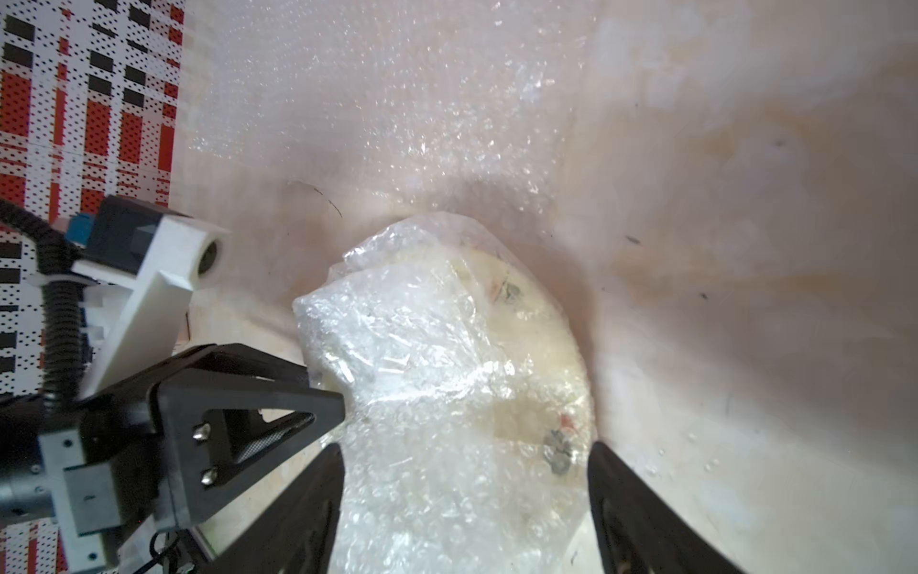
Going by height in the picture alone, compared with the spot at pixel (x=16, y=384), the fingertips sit lower.
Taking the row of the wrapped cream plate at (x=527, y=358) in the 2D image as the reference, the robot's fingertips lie below it.
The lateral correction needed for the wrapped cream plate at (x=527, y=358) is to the right.
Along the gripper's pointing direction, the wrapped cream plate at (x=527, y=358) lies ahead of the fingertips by 5cm.
